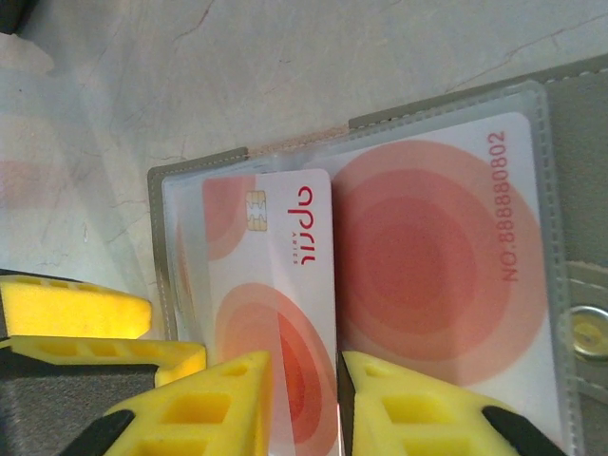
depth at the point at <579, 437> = 6.7 centimetres
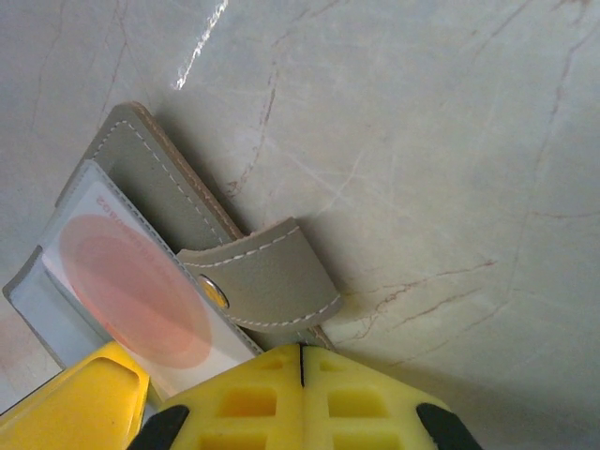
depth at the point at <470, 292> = 6.6 centimetres
